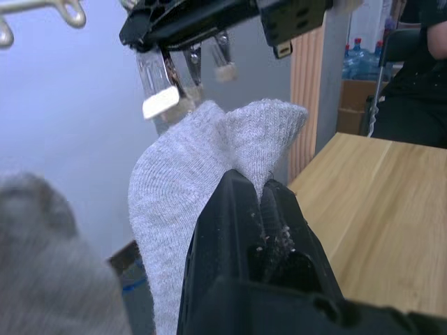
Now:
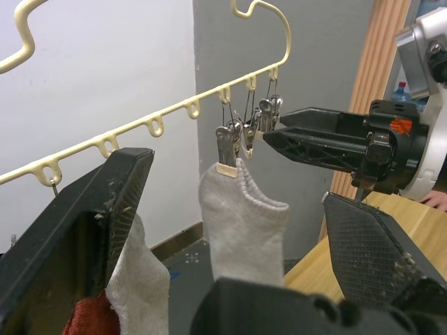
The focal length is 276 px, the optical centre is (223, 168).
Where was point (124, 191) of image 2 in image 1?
on the gripper
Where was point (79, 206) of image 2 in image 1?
on the gripper
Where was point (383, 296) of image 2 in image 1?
on the gripper
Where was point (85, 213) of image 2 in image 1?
on the gripper
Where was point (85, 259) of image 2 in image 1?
on the gripper
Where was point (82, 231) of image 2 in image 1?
on the gripper
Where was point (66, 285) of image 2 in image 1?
on the gripper
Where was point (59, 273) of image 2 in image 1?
on the gripper
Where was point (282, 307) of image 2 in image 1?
on the gripper
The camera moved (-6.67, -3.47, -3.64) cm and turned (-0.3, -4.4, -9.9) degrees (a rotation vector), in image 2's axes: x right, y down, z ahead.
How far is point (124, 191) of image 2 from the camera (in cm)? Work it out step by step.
In image 1: it moves with the camera, so can't triangulate
Estimated depth ≈ 7.1 cm
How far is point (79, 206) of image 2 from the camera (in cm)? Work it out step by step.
In image 1: it moves with the camera, so can't triangulate
Estimated depth ≈ 6.4 cm
